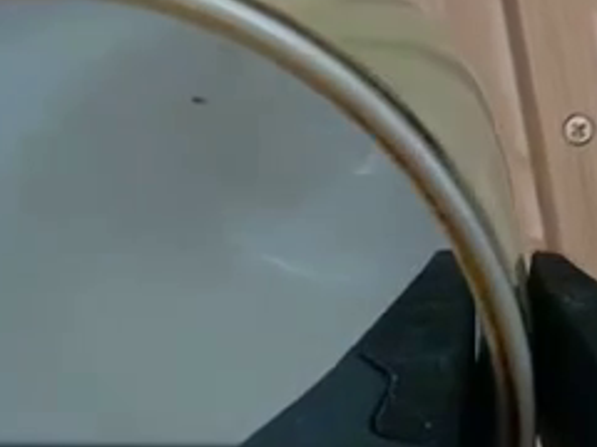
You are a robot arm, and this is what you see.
From the camera, how far is the point at <262, 274>?
135 mm
What's the depth of the empty pale green mug at <93, 217> in this frame?
133 mm
Does the point at <215, 142> or the point at <523, 438> sit farther from the camera?
the point at <215, 142>
